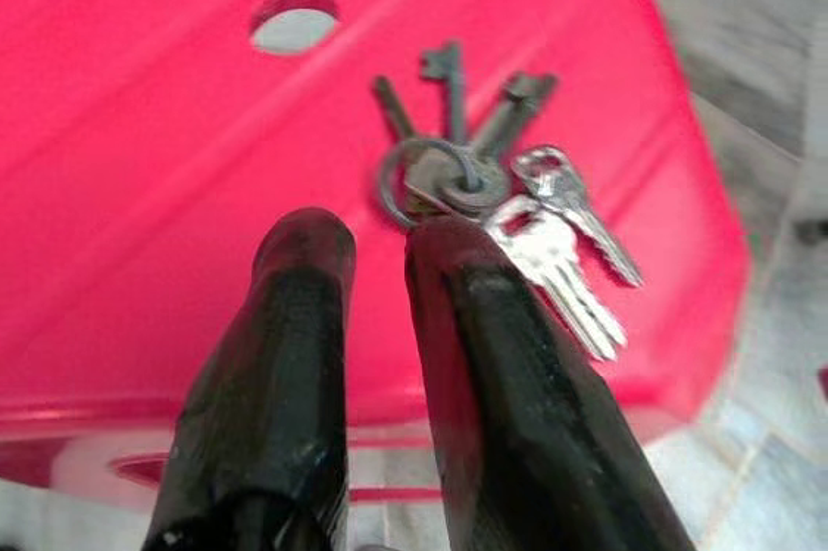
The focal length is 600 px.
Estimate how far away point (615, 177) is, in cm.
17.4
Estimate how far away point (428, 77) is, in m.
0.192
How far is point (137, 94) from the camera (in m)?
0.198
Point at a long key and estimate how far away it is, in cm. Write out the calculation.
Position in the image: (544, 168)
Opposite edges: (526, 152), (630, 256)
Span in the image = √((630 − 526)² + (256 − 152)²) = 147 px
True span ≈ 4.0 cm
Distance from the camera = focal length × true span ÷ span in the image = 600 × 4.0 ÷ 147 = 16.3 cm
